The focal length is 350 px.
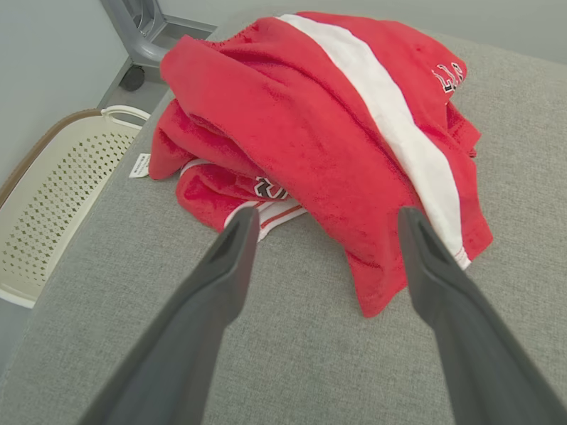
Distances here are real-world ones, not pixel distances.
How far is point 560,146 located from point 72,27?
2.377 feet

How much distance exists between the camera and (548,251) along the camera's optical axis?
0.242m

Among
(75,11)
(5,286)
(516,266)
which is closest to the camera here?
(516,266)

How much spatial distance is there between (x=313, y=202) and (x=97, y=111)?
575 mm

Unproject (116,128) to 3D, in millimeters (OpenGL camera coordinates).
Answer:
(-297, 152, -644)

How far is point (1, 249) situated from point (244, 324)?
1.547 feet

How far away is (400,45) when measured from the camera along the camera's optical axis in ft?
0.773

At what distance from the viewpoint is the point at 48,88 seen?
57.5cm

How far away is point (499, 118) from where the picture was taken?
0.301 m

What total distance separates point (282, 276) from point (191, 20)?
30.84 inches

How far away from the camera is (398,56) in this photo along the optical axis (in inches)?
8.99

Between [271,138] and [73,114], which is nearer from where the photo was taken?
[271,138]

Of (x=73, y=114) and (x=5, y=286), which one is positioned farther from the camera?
(x=73, y=114)

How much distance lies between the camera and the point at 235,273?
3.21 inches

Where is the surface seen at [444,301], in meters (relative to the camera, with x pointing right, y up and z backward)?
(0.035, -0.019, -0.073)

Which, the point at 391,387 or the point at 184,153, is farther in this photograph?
the point at 184,153

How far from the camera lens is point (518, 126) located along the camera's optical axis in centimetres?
29.5

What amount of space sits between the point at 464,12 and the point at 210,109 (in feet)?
1.997

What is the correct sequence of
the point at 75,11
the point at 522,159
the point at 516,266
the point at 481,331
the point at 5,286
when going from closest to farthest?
the point at 481,331, the point at 516,266, the point at 522,159, the point at 5,286, the point at 75,11

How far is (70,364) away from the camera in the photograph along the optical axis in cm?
24.5

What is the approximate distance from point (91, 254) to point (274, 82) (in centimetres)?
19.6

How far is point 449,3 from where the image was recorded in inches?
22.78

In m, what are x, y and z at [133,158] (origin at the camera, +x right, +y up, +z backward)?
(-0.134, 0.049, -0.326)
